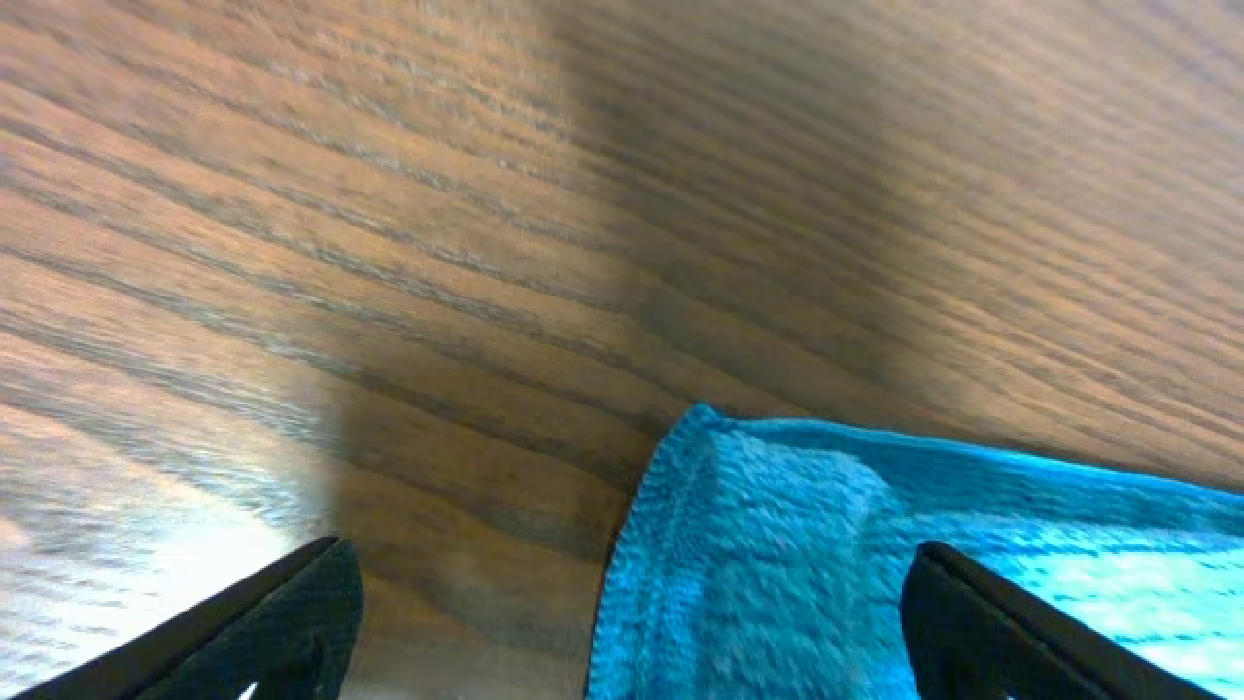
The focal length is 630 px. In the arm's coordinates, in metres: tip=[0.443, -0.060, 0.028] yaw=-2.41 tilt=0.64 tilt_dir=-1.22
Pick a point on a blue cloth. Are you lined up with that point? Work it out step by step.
Blue cloth: at (788, 508)
Where the gripper would land if it went straight down: (576, 537)
Error right in the image: about 0.044 m
Error up in the image: about 0.006 m
Image right, in the arm's axes = (cos(yaw), sin(yaw)) = (cos(-2.41), sin(-2.41)) = (-0.744, -0.668)
Image up, in the arm's axes = (-sin(yaw), cos(yaw)) = (0.668, -0.744)
Move = error right * image right + error up * image up = 0.044 * (-0.744, -0.668) + 0.006 * (0.668, -0.744) = (-0.029, -0.034) m
Target = tip + move = (0.443, -0.060) + (-0.029, -0.034) = (0.414, -0.094) m
Length of the move = sqrt((-0.029)^2 + (-0.034)^2) = 0.045 m
Lined up (within 0.02 m)? 0.045 >= 0.02, so no
